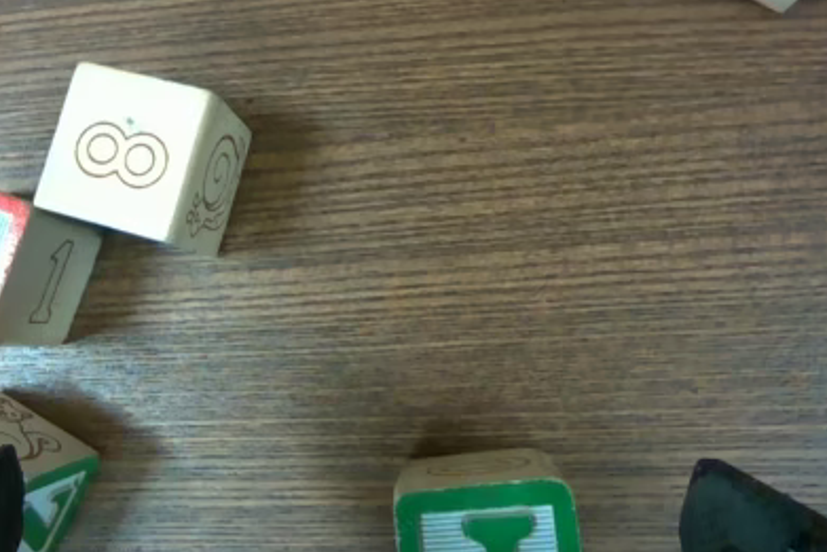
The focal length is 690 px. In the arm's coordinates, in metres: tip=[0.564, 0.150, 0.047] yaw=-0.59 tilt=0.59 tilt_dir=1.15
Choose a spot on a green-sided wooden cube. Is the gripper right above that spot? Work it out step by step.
Green-sided wooden cube: at (483, 506)
Spot straight below the gripper: (381, 439)
Error right in the image ~ 0.020 m
Error up in the image ~ -0.006 m
Image right, in the arm's axes = (cos(yaw), sin(yaw)) = (cos(-0.59), sin(-0.59)) = (0.831, -0.556)
Image up, in the arm's axes = (-sin(yaw), cos(yaw)) = (0.556, 0.831)
Move = error right * image right + error up * image up = 0.020 * (0.831, -0.556) + (-0.006) * (0.556, 0.831) = (0.013, -0.016) m
Goal = tip + move = (0.564, 0.150) + (0.013, -0.016) = (0.577, 0.134) m
Length of the move = sqrt(0.013**2 + (-0.016)**2) = 0.021 m
Lined up (within 0.02 m)? 0.021 >= 0.02, so no
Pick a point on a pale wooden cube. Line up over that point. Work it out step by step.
Pale wooden cube: at (151, 144)
Spot straight below the gripper: (381, 439)
Error right in the image ~ -0.043 m
Error up in the image ~ 0.058 m
Image right, in the arm's axes = (cos(yaw), sin(yaw)) = (cos(-0.59), sin(-0.59)) = (0.831, -0.556)
Image up, in the arm's axes = (-sin(yaw), cos(yaw)) = (0.556, 0.831)
Move = error right * image right + error up * image up = -0.043 * (0.831, -0.556) + 0.058 * (0.556, 0.831) = (-0.003, 0.072) m
Goal = tip + move = (0.564, 0.150) + (-0.003, 0.072) = (0.561, 0.222) m
Length of the move = sqrt((-0.003)**2 + 0.072**2) = 0.072 m
Lined up already (within 0.02 m)? 0.072 >= 0.02, so no
